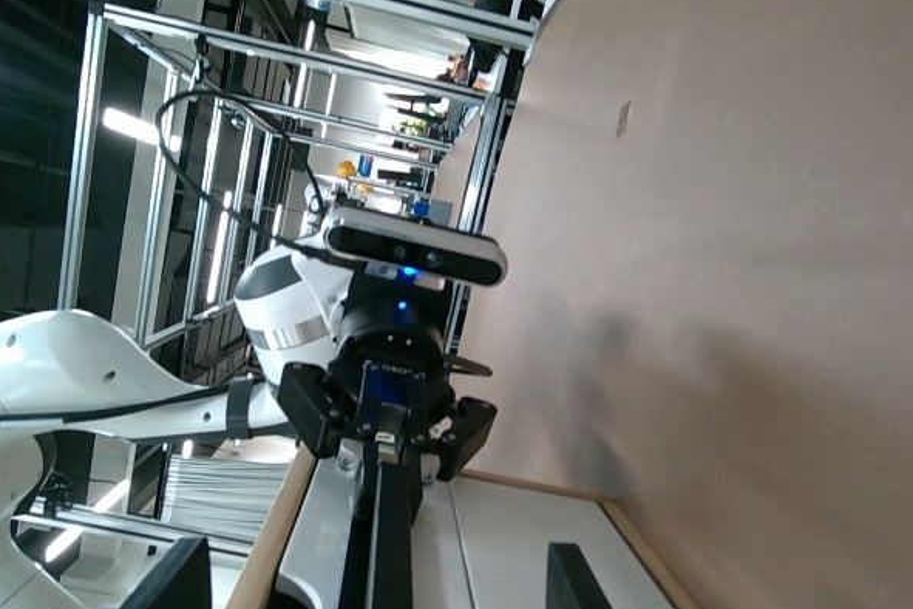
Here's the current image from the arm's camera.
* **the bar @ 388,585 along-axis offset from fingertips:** 1.7cm
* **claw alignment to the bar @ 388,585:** right 0.1cm, down 1.8cm
